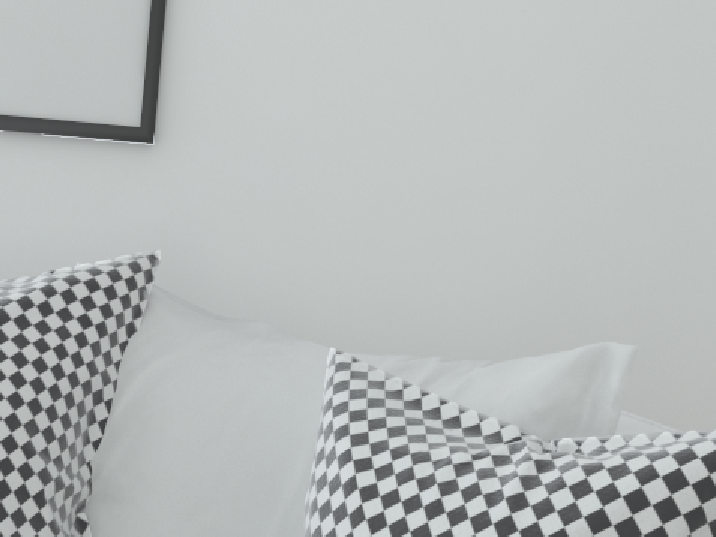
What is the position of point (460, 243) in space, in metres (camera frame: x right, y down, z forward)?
(0.14, -0.03, 1.81)

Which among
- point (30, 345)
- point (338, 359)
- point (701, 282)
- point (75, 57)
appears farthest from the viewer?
point (701, 282)

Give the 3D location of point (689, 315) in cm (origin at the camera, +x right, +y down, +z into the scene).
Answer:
(46, 7, 186)

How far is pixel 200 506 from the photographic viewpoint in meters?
1.26

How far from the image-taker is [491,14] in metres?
1.81

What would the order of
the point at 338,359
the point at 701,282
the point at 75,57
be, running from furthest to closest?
the point at 701,282
the point at 75,57
the point at 338,359

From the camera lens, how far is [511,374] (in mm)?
1238

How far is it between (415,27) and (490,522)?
97 cm

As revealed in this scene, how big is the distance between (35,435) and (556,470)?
0.50 m

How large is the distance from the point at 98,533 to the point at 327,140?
2.26 ft

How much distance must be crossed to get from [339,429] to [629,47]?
37.4 inches

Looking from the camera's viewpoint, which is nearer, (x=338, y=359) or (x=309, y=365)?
(x=338, y=359)

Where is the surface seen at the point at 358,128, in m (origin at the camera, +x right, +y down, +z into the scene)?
(0.00, -0.19, 1.79)

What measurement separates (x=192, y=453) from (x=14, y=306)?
0.22m

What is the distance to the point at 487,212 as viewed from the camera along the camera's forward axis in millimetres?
1818

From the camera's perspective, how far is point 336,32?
1.78m

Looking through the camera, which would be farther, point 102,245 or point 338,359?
point 102,245

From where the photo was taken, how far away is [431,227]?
5.93 ft

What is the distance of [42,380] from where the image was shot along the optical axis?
1257mm

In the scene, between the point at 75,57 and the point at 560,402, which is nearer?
the point at 560,402

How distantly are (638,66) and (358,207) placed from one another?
1.46 ft

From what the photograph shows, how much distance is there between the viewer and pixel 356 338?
1.79 meters

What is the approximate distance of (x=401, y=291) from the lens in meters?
1.80
